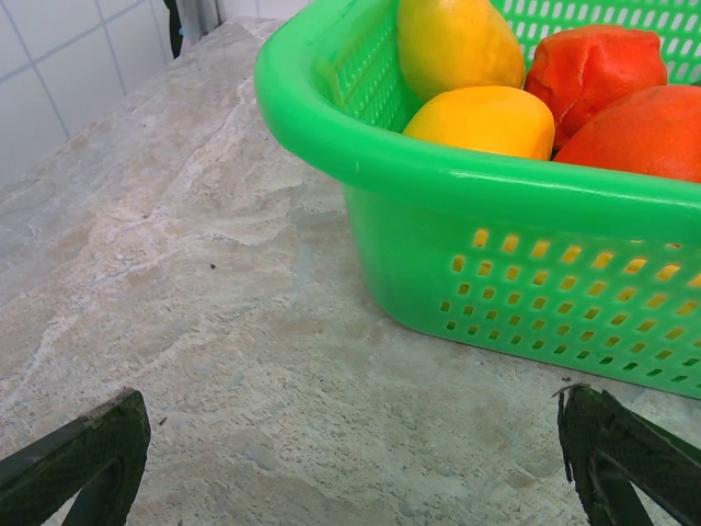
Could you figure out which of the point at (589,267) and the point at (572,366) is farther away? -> the point at (572,366)
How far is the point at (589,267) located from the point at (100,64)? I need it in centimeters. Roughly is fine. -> approx. 41 centimetres
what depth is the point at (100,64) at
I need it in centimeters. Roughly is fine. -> approx. 37 centimetres
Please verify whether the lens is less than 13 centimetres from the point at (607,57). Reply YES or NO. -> NO
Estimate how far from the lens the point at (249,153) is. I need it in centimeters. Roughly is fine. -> approx. 26 centimetres
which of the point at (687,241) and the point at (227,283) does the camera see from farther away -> the point at (227,283)
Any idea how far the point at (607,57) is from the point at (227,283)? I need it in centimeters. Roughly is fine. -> approx. 21 centimetres
